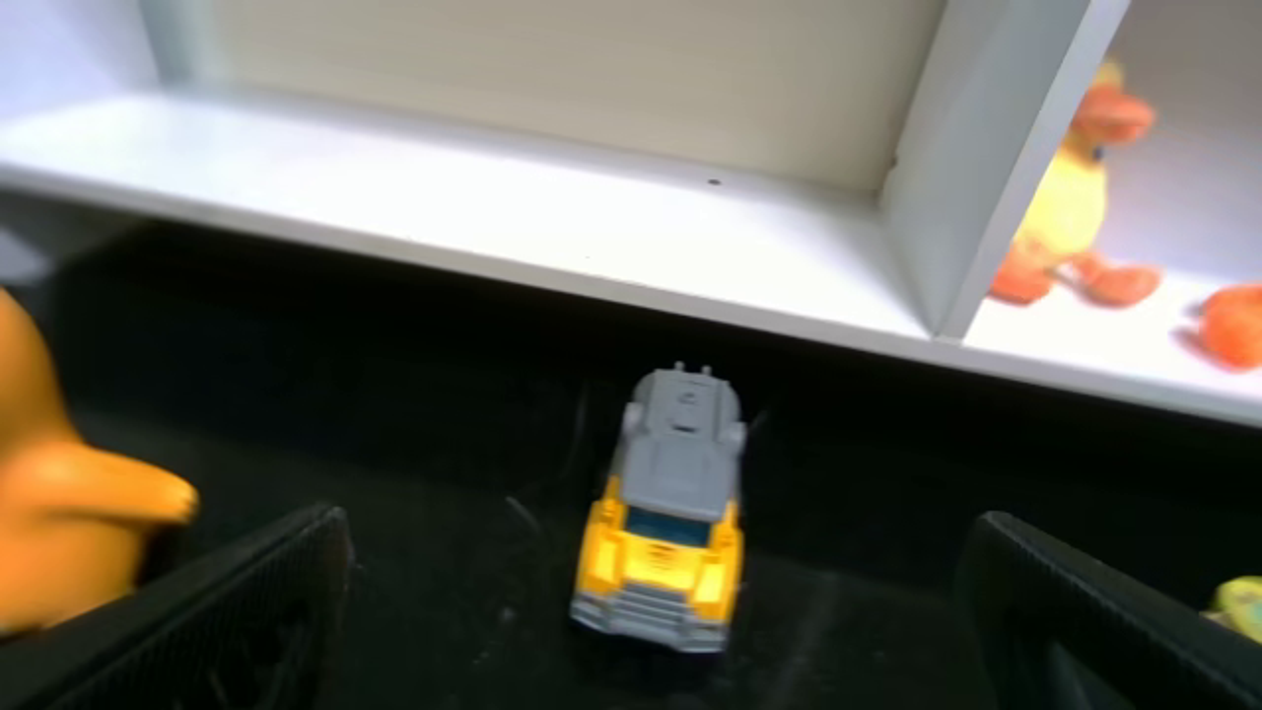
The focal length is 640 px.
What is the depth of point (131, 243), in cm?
45.4
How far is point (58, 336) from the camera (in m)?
0.364
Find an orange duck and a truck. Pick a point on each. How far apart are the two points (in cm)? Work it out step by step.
Orange duck: at (58, 501), depth: about 18.8 cm
Truck: at (667, 517), depth: about 22.8 cm
Gap across the image: about 18.4 cm
Depth gap = 22.8 - 18.8 = 4.0 cm
Distance = sqrt(gap across the image^2 + depth gap^2) = sqrt(18.4^2 + 4.0^2) = 18.8 cm
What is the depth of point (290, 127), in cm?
42.3
